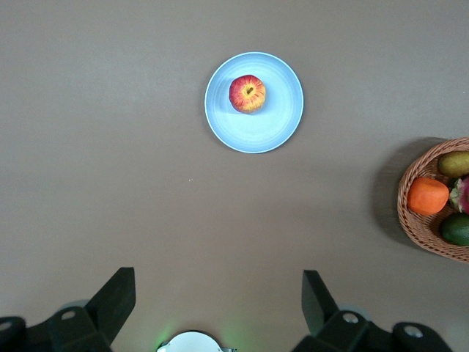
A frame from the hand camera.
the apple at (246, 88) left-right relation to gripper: Right
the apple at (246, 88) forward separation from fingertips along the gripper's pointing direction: 38.0 centimetres
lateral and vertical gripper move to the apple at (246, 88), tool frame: Right: 2.8 centimetres, then up: 19.8 centimetres
